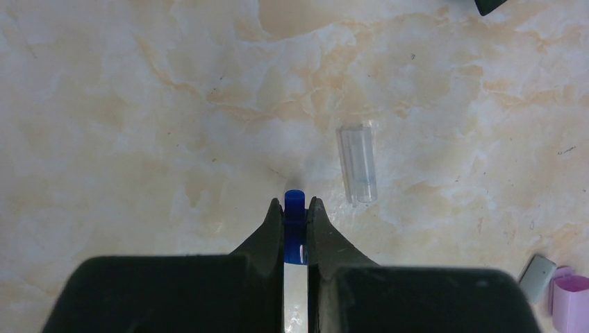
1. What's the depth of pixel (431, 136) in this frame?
16.8cm.
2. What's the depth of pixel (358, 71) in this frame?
15.3cm.
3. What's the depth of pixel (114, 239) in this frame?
15.7cm.
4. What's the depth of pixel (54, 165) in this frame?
14.3cm.
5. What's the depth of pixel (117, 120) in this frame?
14.2cm.
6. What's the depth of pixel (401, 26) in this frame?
15.0cm.
